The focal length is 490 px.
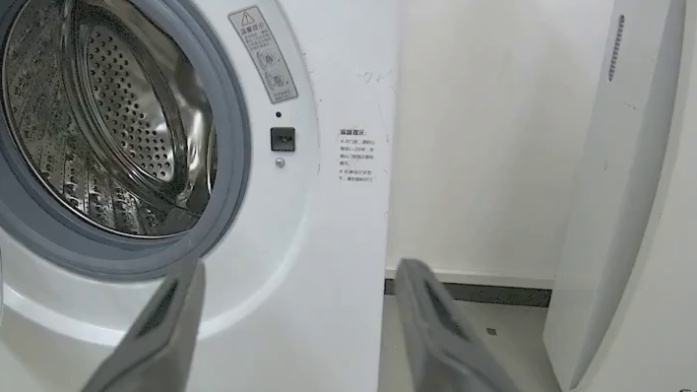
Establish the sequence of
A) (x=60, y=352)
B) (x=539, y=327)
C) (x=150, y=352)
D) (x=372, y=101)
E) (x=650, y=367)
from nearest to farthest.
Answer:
(x=150, y=352) → (x=372, y=101) → (x=60, y=352) → (x=650, y=367) → (x=539, y=327)

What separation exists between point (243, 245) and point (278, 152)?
10.7 cm

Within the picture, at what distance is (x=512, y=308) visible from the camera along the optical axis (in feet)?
3.37

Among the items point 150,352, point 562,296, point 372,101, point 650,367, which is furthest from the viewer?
point 562,296

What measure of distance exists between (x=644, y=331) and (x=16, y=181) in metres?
0.80

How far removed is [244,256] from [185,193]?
0.45m

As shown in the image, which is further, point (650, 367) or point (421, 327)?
point (650, 367)

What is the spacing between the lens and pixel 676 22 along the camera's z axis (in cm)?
54.5

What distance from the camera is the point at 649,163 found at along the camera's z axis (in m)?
0.60

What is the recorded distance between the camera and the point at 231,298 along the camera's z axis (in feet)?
1.66

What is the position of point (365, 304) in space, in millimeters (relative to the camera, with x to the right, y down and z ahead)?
(17, 108, 476)

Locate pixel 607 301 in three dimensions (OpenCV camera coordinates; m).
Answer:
(0.348, 0.144, 0.676)

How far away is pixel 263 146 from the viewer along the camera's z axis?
0.45 m

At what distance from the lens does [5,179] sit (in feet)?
1.69

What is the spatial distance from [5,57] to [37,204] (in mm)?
170

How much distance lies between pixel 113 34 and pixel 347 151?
23.33 inches

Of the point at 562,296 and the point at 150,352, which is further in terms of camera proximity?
the point at 562,296

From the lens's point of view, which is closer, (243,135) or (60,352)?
(243,135)

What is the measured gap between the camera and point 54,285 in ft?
1.73

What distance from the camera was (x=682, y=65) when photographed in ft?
1.77

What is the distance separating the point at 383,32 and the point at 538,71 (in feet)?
1.91

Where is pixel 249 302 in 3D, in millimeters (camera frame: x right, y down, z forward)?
(-105, 114, 500)

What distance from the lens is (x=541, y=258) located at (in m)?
1.00
